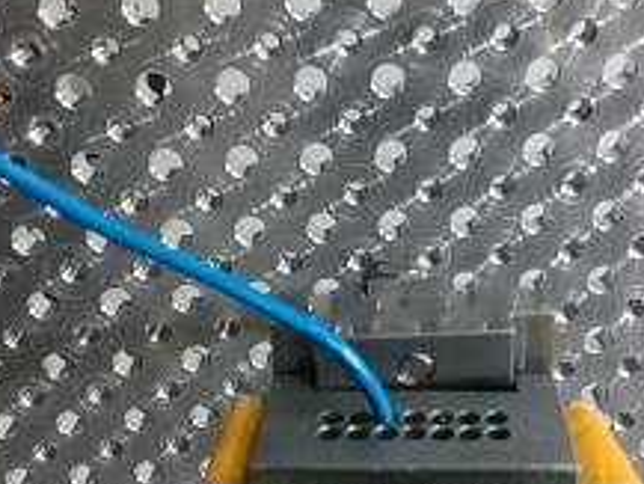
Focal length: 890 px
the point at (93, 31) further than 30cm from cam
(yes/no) No
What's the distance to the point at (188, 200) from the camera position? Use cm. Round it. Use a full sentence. The distance from the camera to the point at (188, 200) is 25cm.
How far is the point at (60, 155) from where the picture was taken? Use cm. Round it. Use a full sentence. In camera coordinates, the point at (60, 155) has a depth of 24cm.
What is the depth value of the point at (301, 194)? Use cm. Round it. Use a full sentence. In this image, the depth of the point at (301, 194) is roughly 25cm.
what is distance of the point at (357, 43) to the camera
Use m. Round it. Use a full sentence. The point at (357, 43) has a depth from the camera of 0.23m.
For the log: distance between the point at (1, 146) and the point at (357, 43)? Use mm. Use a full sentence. The distance separating the point at (1, 146) and the point at (357, 43) is roughly 97mm.
